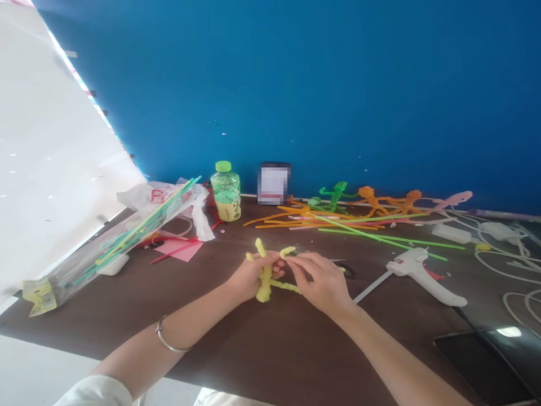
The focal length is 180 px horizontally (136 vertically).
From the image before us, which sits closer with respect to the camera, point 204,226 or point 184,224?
point 204,226

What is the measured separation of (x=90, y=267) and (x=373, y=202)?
0.680 meters

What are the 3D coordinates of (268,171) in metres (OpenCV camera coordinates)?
(-0.007, -0.108, 0.478)

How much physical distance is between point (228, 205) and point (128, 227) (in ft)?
0.832

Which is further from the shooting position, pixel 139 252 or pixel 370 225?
pixel 370 225

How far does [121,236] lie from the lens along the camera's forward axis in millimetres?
352

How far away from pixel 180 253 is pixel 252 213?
0.230m

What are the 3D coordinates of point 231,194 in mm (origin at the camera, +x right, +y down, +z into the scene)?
(-86, -25, 381)

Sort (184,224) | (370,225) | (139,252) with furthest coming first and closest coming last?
(370,225)
(184,224)
(139,252)

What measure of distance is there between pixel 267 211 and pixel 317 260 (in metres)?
0.260

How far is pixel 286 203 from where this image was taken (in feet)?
1.772

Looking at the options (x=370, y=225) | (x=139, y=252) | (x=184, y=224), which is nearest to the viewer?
(x=139, y=252)

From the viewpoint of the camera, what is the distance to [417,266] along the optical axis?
0.395m

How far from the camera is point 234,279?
11.42 inches

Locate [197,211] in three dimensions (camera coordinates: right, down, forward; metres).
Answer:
(-0.157, 0.025, 0.365)

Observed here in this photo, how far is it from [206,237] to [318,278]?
0.236 metres

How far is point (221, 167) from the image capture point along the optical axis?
0.335 meters

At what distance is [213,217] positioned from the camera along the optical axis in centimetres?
47.0

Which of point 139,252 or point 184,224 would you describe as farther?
point 184,224

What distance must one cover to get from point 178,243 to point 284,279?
25.1 centimetres

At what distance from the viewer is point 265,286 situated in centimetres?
30.6

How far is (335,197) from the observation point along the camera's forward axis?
0.525m

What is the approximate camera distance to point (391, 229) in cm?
49.7
